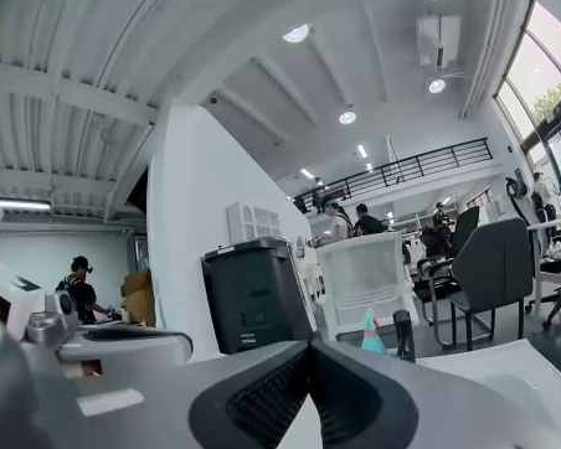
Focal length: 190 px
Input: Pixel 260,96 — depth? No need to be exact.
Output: 4.9 m
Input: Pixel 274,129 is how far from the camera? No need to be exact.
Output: 5.9 m
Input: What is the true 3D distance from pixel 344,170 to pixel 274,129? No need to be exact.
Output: 2.6 m
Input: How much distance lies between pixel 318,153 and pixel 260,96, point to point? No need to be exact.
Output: 2.5 m
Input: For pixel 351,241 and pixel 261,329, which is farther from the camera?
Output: Pixel 261,329
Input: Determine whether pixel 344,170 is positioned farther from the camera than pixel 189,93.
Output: Yes
